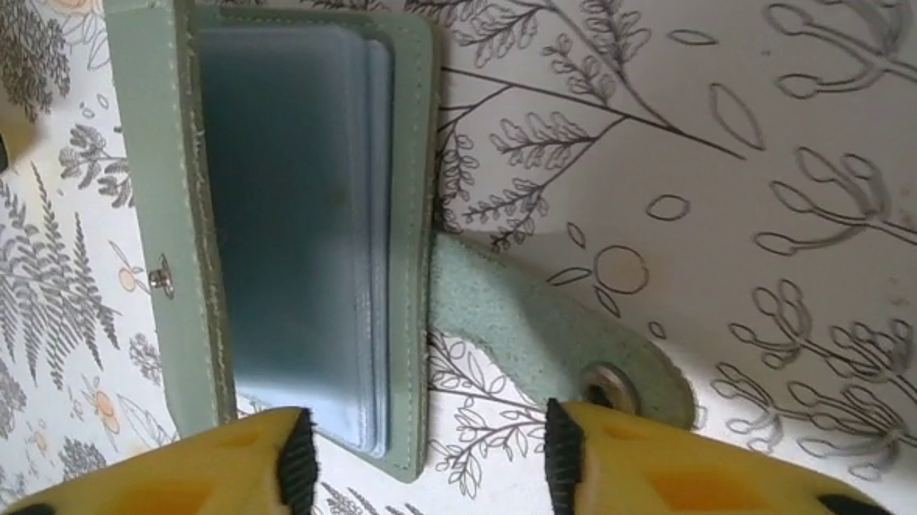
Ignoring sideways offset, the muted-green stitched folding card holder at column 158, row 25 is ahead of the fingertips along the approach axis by 1.6 inches.
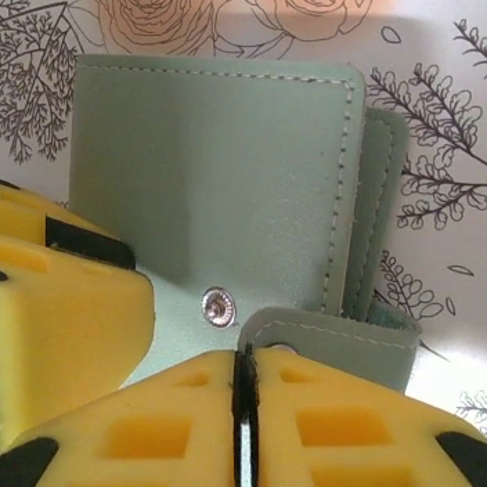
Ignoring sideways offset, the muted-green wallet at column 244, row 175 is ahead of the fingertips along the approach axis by 1.1 inches.
